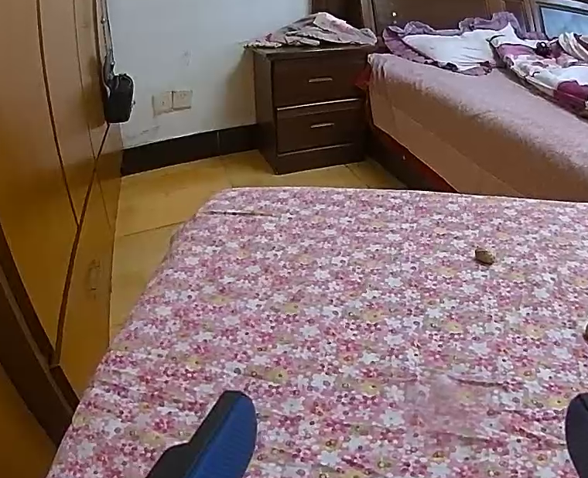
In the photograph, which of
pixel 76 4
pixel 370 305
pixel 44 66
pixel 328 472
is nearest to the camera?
pixel 328 472

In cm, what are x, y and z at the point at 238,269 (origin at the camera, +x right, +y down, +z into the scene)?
(-4.8, 2.6, 41.2)

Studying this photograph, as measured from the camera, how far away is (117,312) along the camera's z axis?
1.285 m

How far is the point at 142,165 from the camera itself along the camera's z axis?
213.4 cm

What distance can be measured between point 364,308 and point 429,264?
0.268 feet

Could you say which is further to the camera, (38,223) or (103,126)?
(103,126)

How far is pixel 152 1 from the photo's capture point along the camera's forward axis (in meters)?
1.799

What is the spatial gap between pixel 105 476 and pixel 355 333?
19.6 centimetres

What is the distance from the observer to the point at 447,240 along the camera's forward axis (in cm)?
42.5

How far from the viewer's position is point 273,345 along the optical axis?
1.076 ft

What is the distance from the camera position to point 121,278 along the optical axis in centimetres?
142.6

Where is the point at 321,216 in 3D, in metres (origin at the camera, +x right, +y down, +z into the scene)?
(0.027, -0.022, 0.481)

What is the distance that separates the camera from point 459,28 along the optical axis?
2.012 metres

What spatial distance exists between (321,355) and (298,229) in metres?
0.174

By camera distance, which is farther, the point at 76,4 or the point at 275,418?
the point at 76,4

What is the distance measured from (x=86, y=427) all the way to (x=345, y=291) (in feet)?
0.724

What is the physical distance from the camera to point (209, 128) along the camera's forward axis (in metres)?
2.160

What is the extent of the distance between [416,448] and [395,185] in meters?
1.631

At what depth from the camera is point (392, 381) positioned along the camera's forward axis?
28.8cm

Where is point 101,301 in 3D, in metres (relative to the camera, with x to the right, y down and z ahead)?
(-0.493, 0.144, 1.128)

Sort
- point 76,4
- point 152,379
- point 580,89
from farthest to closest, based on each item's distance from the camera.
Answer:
point 580,89 → point 76,4 → point 152,379

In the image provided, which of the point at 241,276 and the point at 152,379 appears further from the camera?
the point at 241,276

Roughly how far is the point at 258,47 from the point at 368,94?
508 mm
